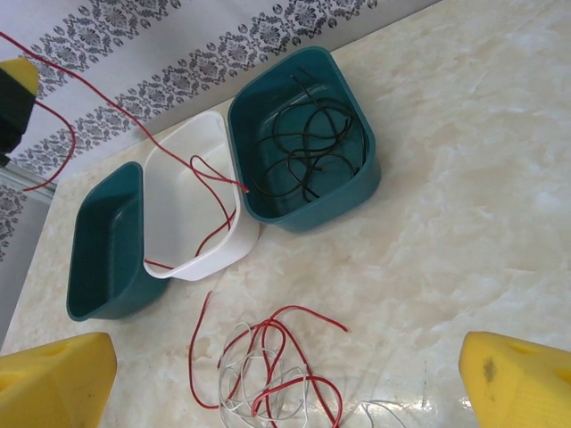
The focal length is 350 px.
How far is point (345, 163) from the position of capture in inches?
17.28

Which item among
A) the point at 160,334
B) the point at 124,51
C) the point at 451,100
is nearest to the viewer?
the point at 451,100

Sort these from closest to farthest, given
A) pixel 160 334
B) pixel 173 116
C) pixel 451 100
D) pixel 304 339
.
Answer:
pixel 304 339 → pixel 451 100 → pixel 160 334 → pixel 173 116

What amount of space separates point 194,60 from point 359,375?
51.5 centimetres

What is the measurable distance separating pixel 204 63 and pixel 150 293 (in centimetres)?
37.0

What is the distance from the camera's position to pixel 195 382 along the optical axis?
1.392 feet

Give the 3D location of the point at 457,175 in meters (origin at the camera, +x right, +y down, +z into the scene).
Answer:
(0.180, -0.045, 0.366)

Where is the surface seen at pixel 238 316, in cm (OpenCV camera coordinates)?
(-5.8, 12.1, 43.3)

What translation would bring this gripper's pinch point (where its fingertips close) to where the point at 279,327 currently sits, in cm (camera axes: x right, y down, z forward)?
(-0.7, 8.6, 29.5)

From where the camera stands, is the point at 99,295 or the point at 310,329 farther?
the point at 99,295

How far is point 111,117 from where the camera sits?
0.672m

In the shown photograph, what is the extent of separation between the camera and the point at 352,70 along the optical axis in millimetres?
504

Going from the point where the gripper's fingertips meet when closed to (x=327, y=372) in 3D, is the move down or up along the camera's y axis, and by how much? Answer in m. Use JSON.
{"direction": "down", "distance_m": 0.120}

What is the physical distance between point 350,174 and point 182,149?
0.293m

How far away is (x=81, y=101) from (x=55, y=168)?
0.874ft

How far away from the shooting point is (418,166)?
1.289 ft

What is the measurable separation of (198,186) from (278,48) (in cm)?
25.1

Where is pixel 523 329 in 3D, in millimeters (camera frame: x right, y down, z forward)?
(196, 92, 286)

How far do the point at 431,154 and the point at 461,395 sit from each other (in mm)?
242

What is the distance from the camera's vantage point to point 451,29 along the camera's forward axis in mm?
445

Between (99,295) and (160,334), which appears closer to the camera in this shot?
(160,334)

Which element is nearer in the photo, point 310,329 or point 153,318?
point 310,329

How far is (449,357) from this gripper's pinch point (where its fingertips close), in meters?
0.269

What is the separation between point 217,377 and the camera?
0.413m

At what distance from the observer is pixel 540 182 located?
32.4 centimetres

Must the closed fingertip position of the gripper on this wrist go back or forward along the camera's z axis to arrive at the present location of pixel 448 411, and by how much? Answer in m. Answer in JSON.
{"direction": "forward", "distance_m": 0.196}

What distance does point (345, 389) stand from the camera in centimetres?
33.7
